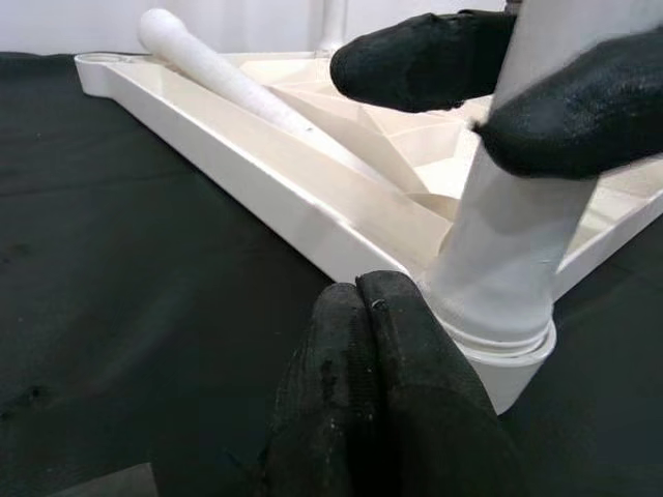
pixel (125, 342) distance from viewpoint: 17.1 cm
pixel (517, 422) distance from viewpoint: 15.7 cm
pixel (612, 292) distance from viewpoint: 23.0 cm
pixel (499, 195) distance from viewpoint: 11.4 cm
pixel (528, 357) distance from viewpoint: 13.0 cm
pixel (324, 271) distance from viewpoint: 20.0 cm
